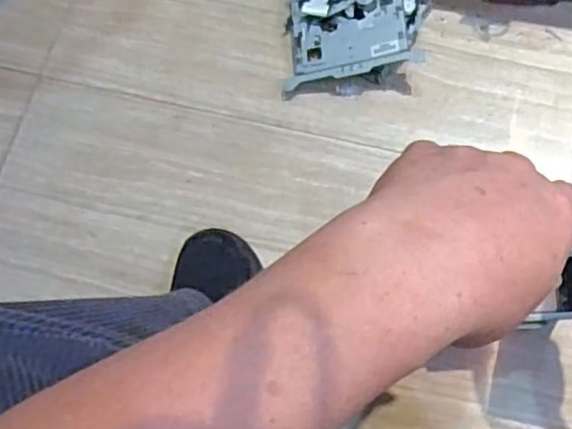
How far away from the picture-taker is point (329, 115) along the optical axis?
0.778 meters

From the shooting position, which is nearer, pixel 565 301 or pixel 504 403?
pixel 565 301

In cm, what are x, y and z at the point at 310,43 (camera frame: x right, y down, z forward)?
(3.1, -20.9, 77.0)

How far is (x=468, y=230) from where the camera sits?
0.219 metres

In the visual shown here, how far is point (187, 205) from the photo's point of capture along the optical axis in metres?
0.794

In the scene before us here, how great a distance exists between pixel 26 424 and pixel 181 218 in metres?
0.592

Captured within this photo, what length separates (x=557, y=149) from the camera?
697 millimetres

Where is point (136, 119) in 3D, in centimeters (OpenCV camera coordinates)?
(-17.8, -12.0, 83.5)

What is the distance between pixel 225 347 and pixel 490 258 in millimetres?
92

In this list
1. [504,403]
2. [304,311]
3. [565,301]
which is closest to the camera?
[304,311]

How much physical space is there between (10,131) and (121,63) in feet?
0.516

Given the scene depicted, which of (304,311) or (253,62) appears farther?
(253,62)

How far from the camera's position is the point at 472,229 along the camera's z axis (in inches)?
8.64

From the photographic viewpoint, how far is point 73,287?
0.802m

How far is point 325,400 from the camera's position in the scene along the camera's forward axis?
0.198 m

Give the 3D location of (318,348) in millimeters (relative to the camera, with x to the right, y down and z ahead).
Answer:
(11, 39, 197)

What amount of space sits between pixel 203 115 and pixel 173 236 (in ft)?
0.499

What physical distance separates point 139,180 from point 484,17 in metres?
0.469

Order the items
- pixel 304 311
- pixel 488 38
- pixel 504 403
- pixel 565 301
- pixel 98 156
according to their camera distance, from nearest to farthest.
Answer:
pixel 304 311 → pixel 565 301 → pixel 504 403 → pixel 488 38 → pixel 98 156

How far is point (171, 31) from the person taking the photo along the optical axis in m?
0.856

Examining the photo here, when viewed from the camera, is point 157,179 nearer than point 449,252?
No

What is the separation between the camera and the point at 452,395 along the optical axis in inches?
26.55

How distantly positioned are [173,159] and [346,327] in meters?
0.635
